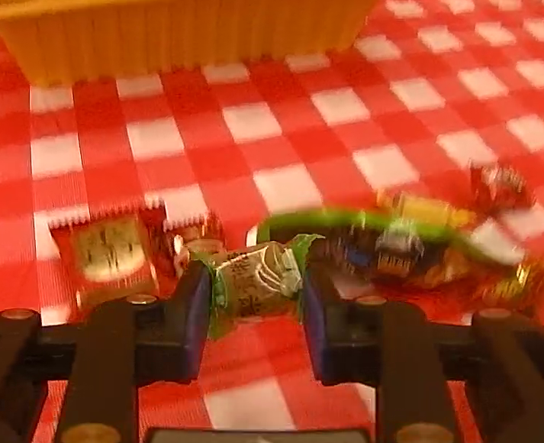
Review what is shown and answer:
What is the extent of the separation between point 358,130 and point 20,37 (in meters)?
0.201

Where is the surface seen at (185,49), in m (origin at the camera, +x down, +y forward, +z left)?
(-0.105, 0.336, 0.053)

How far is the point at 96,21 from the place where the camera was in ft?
0.967

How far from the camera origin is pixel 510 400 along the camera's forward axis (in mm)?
74

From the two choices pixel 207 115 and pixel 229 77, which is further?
pixel 229 77

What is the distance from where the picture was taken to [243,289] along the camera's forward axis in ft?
0.477

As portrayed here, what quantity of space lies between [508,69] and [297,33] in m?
0.160

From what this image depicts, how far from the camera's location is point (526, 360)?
0.080 metres

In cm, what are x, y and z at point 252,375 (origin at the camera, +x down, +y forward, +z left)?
(5.9, 21.2, 0.7)

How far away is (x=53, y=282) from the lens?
0.235 meters

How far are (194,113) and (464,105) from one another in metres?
0.170

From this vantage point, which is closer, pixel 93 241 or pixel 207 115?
pixel 93 241

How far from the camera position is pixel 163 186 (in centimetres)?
28.2

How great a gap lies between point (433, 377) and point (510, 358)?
0.045 feet

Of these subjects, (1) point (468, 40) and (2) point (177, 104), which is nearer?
(2) point (177, 104)

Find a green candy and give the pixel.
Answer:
(254, 276)

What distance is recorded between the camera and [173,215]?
0.879ft

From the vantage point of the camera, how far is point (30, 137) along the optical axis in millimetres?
299
